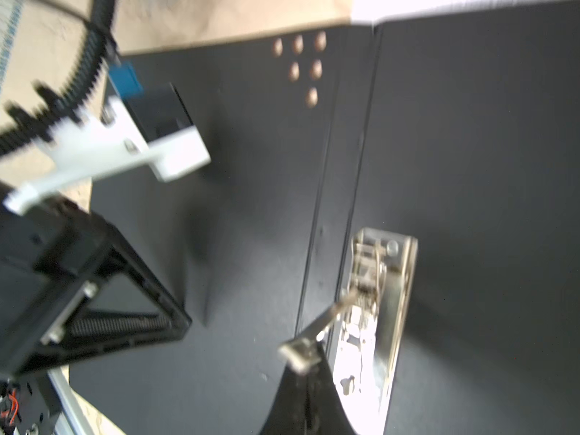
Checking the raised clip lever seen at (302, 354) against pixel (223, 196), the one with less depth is the raised clip lever seen at (302, 354).
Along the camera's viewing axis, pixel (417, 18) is 12.2 centimeters out.
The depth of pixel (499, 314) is 10.4 centimeters.
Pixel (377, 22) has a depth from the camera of 13.2 centimeters.
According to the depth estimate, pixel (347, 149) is 13.8 centimeters from the camera.
